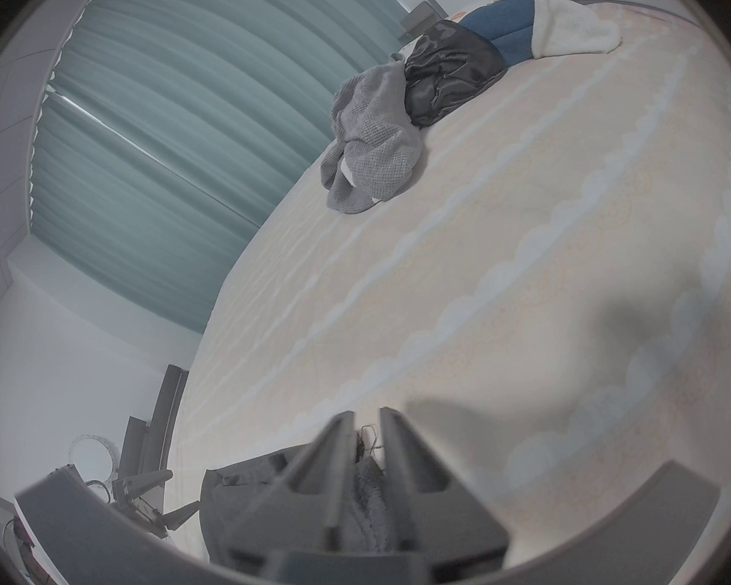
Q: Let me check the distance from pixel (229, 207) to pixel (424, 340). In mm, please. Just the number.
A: 1697
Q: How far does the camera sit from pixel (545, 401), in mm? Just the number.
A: 65
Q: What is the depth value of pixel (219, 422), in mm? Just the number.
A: 283
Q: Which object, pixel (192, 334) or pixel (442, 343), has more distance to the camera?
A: pixel (192, 334)
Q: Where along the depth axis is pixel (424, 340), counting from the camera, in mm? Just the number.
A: 119
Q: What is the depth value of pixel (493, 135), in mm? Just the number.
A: 157
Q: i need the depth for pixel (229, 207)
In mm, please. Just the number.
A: 1340
